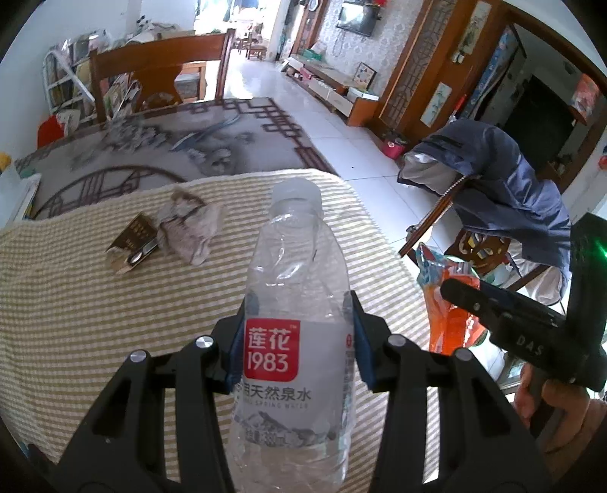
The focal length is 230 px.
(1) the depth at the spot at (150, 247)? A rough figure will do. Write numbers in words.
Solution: twenty-four centimetres
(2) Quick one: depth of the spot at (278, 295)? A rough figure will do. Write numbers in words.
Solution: ten centimetres
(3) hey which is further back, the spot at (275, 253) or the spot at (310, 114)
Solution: the spot at (310, 114)
